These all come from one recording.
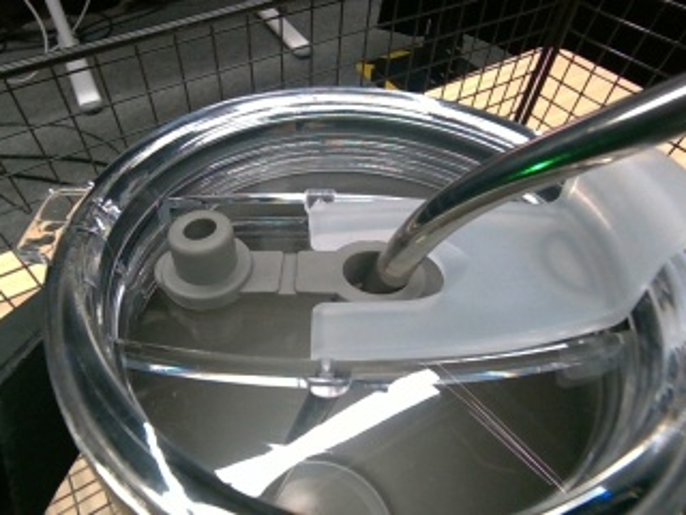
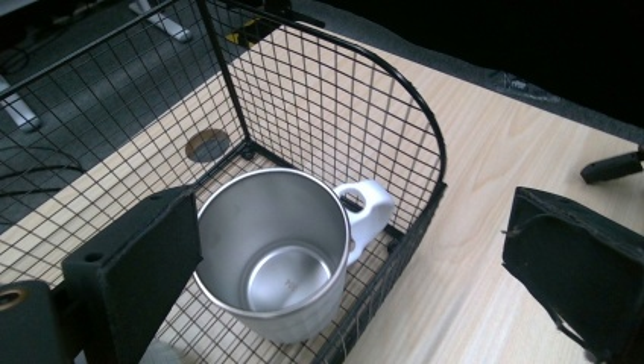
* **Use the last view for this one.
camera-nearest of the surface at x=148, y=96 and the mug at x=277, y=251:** mug at x=277, y=251
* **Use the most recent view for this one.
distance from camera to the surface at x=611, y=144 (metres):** 0.33
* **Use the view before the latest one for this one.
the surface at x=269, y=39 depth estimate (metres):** 1.76
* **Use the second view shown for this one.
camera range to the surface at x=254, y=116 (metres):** 0.39
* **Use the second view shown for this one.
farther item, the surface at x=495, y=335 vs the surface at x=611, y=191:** surface at x=611, y=191
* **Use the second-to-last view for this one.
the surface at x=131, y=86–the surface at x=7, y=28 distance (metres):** 0.62
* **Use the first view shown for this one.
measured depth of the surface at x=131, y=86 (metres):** 1.52
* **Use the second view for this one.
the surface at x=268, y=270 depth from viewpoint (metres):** 0.28
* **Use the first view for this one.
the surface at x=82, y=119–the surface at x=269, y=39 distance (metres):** 0.76
